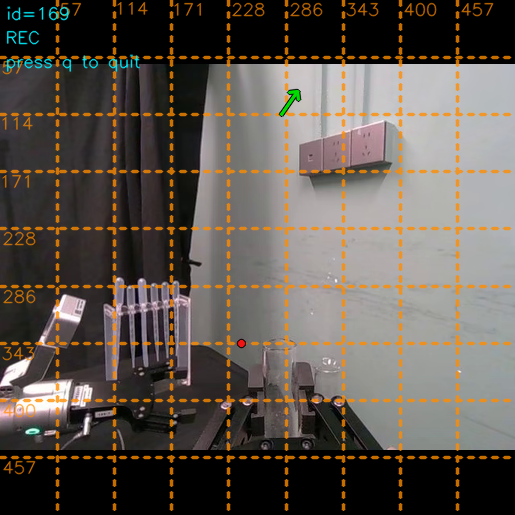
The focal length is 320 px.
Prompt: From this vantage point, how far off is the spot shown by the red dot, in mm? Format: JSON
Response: {"answer_mm": 1279}

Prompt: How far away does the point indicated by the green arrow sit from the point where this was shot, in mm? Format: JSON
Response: {"answer_mm": 941}

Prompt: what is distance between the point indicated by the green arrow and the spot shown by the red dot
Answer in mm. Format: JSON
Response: {"answer_mm": 925}

